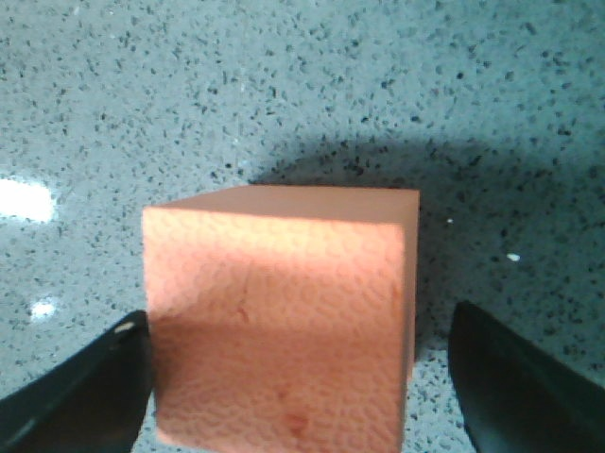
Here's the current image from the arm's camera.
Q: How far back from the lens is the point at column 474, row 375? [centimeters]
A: 10.1 cm
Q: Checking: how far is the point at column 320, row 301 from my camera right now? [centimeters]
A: 9.7 cm
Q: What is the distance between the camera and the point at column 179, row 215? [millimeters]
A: 103 mm
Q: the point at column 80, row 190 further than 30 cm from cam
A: Nope
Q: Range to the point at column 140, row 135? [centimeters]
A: 17.4 cm
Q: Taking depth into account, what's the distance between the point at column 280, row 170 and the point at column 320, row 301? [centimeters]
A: 7.3 cm
